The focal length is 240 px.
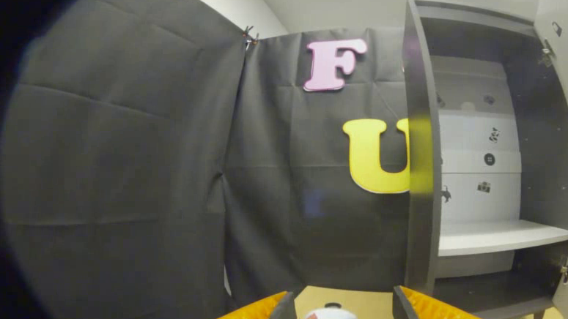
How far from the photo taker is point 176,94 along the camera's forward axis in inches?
34.59

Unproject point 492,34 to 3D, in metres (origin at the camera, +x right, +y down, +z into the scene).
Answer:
(0.546, -0.441, 0.370)

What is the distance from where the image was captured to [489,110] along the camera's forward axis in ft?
1.779

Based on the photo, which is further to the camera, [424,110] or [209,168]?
[209,168]

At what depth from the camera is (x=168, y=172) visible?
2.717 ft

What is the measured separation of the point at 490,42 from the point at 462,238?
2.216 feet

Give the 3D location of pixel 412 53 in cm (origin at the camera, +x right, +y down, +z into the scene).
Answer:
(30.1, -31.8, 47.1)

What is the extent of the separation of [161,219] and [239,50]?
3.572 ft

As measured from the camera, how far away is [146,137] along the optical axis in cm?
75.1

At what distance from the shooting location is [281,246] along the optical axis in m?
0.958

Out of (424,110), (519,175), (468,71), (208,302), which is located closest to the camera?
(424,110)

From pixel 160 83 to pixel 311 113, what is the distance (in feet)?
2.218

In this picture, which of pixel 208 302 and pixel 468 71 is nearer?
pixel 468 71

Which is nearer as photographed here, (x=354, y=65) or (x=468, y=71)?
(x=468, y=71)

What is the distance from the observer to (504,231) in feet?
1.112

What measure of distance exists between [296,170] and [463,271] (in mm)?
772

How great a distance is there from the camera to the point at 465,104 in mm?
583

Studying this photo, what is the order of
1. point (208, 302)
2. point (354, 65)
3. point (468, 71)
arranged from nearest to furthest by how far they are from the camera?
1. point (468, 71)
2. point (208, 302)
3. point (354, 65)

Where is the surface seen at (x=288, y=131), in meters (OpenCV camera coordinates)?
(0.017, -0.143, 1.049)

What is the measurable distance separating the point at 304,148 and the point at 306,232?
401 millimetres

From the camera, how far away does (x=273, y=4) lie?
2.211m

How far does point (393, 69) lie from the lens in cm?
93.6

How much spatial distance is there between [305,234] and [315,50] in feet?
3.360
